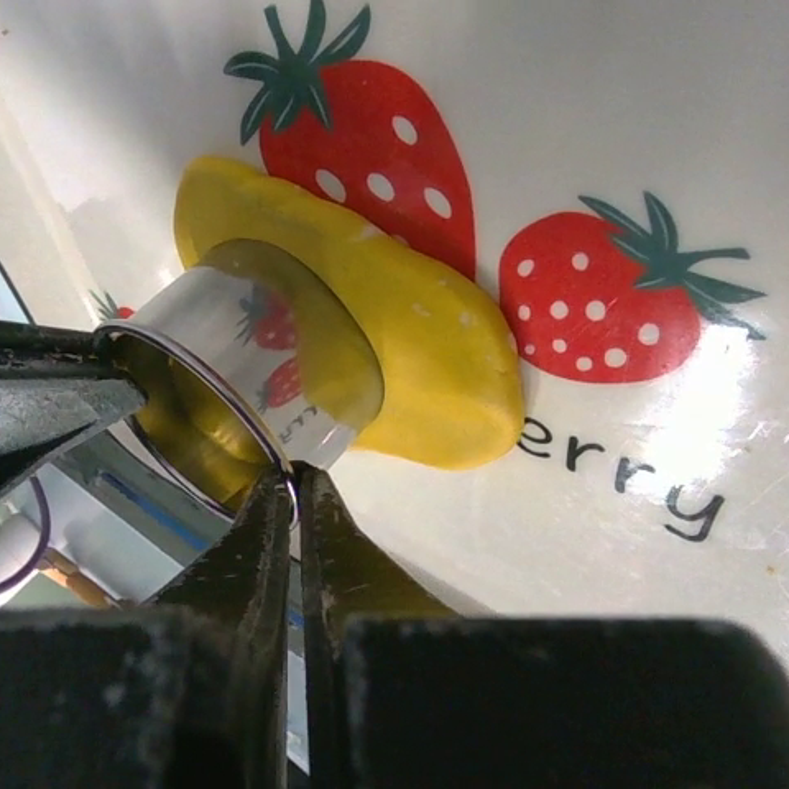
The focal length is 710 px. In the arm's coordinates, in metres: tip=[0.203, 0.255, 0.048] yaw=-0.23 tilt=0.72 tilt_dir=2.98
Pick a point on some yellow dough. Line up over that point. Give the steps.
Yellow dough: pixel (446, 426)
Going straight down, the gripper lands at: (351, 425)
Error right in the picture ≈ 0.017 m
Error up in the picture ≈ 0.006 m
Picture right, in the arm's axes = (cos(yaw), sin(yaw)) = (cos(-0.23), sin(-0.23)) = (0.974, -0.228)
Picture up, in the arm's axes = (-sin(yaw), cos(yaw)) = (0.228, 0.974)
Move = error right × picture right + error up × picture up = 0.017 × (0.974, -0.228) + 0.006 × (0.228, 0.974) = (0.018, 0.002) m
Goal = tip + move = (0.203, 0.255) + (0.018, 0.002) = (0.221, 0.257) m
Length of the move = √(0.018² + 0.002²) = 0.018 m
Lined up to begin with (within 0.02 m)? 0.018 < 0.02, so yes
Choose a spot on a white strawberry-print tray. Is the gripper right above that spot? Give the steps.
White strawberry-print tray: pixel (692, 171)
Going straight down, the gripper lands at: (351, 425)
Error right in the picture ≈ 0.037 m
Error up in the picture ≈ 0.078 m
Picture right, in the arm's axes = (cos(yaw), sin(yaw)) = (cos(-0.23), sin(-0.23)) = (0.974, -0.228)
Picture up, in the arm's axes = (-sin(yaw), cos(yaw)) = (0.228, 0.974)
Move = error right × picture right + error up × picture up = 0.037 × (0.974, -0.228) + 0.078 × (0.228, 0.974) = (0.054, 0.068) m
Goal = tip + move = (0.203, 0.255) + (0.054, 0.068) = (0.257, 0.323) m
Length of the move = √(0.054² + 0.068²) = 0.087 m
Lined up (within 0.02 m)? 0.087 ≥ 0.02, so no
